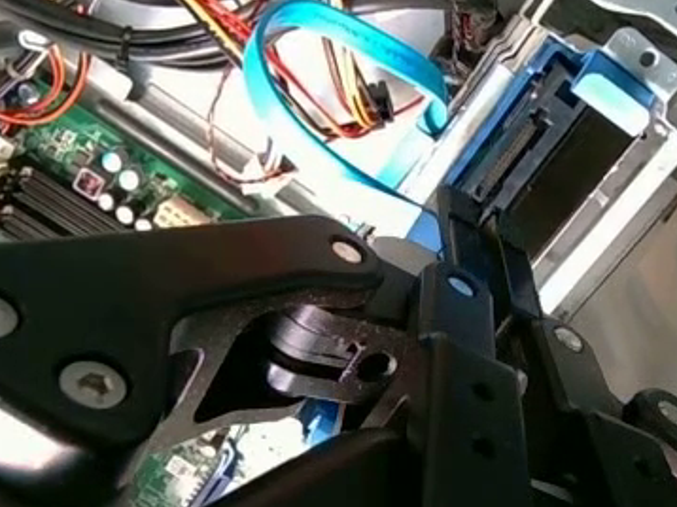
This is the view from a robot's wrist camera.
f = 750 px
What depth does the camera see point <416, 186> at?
176 millimeters
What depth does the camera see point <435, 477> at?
75 millimeters
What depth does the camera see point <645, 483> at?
87 millimeters
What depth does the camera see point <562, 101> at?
157 millimeters
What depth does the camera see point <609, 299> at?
303 millimeters
